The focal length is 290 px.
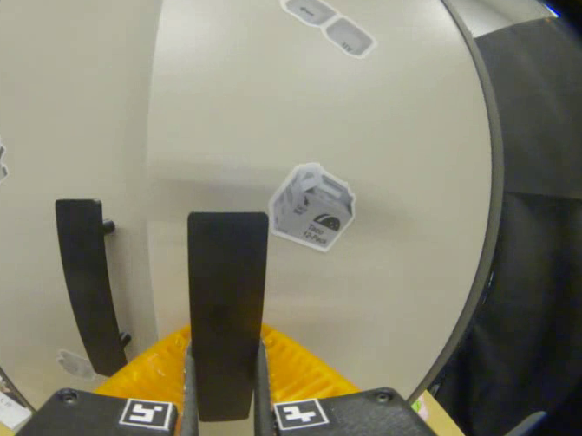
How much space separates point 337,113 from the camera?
5.60 inches

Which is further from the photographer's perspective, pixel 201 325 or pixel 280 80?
pixel 280 80

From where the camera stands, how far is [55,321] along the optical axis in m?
0.15

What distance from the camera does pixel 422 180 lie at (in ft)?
0.53

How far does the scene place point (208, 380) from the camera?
10.4 centimetres

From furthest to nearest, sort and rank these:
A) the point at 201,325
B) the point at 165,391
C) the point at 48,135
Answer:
the point at 48,135, the point at 201,325, the point at 165,391

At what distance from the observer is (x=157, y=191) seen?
0.431 feet

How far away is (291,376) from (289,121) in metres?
0.13

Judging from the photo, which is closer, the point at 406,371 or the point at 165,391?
the point at 165,391

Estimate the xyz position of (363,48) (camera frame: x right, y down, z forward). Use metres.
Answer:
(0.052, -0.115, 0.138)

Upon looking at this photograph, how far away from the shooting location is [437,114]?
0.510 ft

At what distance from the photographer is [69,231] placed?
112mm

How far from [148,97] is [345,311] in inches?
7.76

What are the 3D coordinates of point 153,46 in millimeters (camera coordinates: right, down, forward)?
(-82, -132, 134)

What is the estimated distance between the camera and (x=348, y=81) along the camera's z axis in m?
0.14

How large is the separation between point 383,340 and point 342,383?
115 mm

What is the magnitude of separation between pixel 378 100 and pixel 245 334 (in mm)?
156

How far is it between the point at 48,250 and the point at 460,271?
30.6cm

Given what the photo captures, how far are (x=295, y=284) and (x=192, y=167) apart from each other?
93 millimetres

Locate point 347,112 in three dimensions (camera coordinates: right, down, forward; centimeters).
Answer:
(3.4, -6.6, 14.3)

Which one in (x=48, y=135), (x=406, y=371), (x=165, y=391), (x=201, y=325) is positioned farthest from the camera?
(x=406, y=371)

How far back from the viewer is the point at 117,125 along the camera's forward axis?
0.14 m

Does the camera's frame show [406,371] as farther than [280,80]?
Yes
